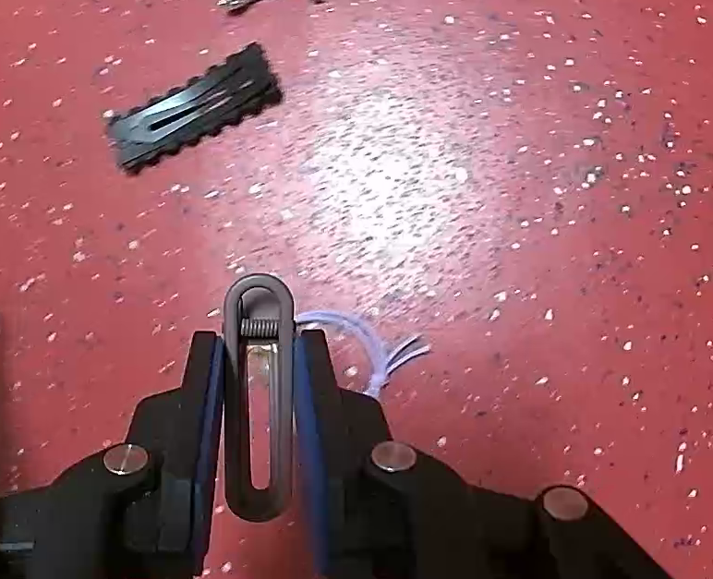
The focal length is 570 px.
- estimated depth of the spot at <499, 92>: 0.229 m
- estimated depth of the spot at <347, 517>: 0.079 m
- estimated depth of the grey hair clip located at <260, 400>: 0.128 m
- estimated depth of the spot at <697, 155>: 0.219 m
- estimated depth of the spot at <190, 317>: 0.230 m
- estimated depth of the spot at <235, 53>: 0.240 m
